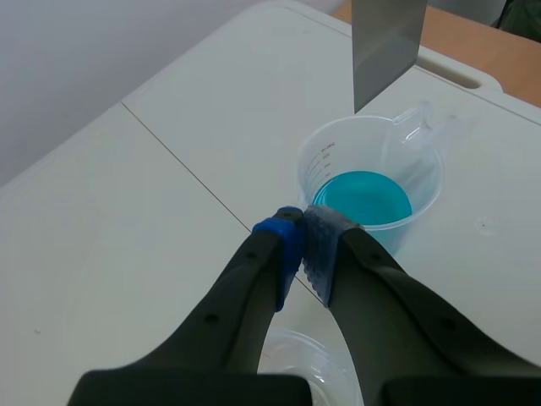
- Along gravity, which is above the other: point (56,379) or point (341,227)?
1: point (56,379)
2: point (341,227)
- 2
